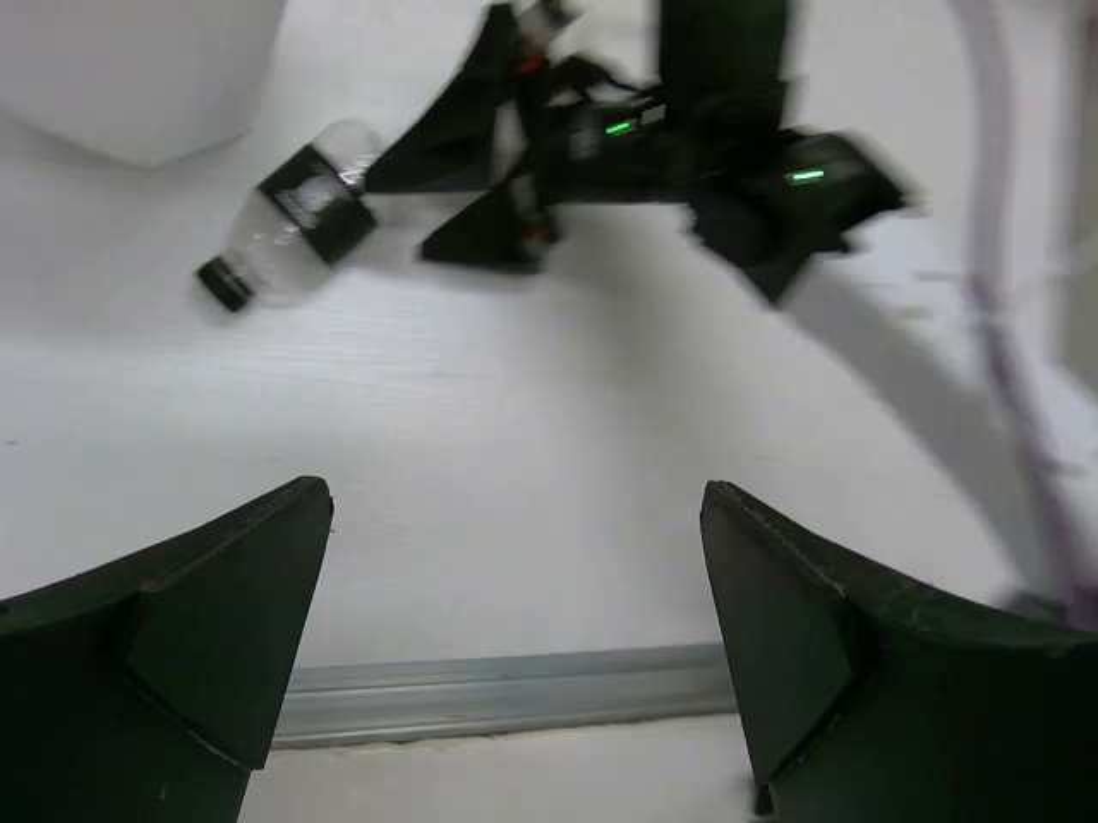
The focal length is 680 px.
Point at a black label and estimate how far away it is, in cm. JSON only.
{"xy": [306, 189], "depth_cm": 40.3}
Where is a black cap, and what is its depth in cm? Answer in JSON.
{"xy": [218, 278], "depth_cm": 41.2}
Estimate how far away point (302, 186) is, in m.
0.40
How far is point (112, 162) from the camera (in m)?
0.40
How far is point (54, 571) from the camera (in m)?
0.39
